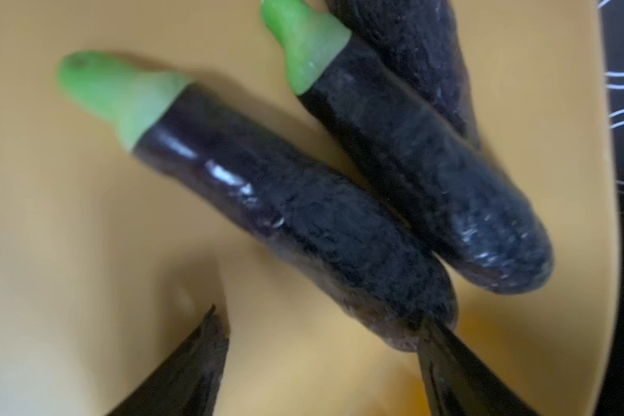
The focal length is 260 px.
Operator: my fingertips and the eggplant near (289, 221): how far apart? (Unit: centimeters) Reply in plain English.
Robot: From the end effector fingertips to the eggplant near (289, 221) it is 4.5 cm.
